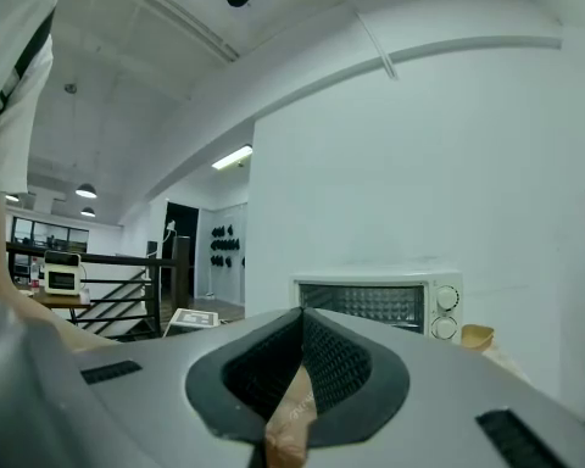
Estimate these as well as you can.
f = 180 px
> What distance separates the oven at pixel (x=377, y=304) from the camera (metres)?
~0.561 m
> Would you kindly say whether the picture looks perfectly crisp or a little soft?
A little soft
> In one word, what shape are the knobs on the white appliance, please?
Round
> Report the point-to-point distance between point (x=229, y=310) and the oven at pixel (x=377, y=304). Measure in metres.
~3.280 m
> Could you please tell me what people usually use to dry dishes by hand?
A dish towel
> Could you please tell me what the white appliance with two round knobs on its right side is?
A toaster oven
